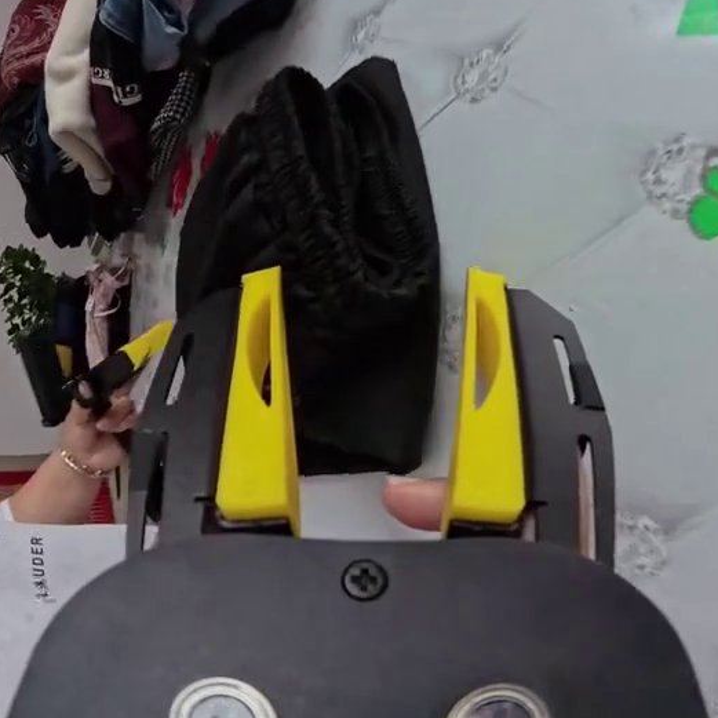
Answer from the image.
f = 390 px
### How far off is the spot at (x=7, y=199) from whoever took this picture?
Around 1.224 metres

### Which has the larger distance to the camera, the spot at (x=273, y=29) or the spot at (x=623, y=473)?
The spot at (x=273, y=29)

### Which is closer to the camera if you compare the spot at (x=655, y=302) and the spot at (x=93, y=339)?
The spot at (x=655, y=302)

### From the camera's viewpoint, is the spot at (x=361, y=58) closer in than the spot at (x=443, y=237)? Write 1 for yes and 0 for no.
0

